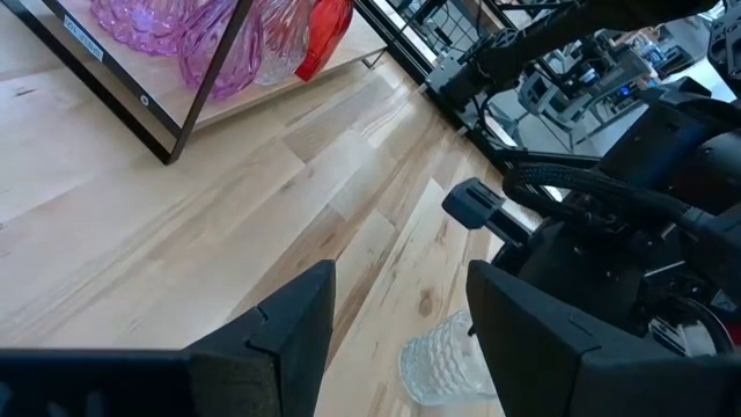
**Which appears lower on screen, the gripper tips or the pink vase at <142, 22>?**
The gripper tips are lower in the image.

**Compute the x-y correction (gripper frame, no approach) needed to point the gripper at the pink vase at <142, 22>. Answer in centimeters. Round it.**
The alignment correction needed for the pink vase at <142, 22> in the gripper's own frame is 18 centimeters left and 9 centimeters up.

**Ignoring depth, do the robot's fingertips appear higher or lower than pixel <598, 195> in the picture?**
In the picture, the robot's fingertips appear lower than pixel <598, 195>.

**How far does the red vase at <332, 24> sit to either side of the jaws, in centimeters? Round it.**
5 centimeters left to line up with the red vase at <332, 24>.

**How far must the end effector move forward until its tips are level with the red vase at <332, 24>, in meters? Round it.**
0.31 meters from the fingertips.

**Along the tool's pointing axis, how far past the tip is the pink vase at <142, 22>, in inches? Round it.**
8 inches.

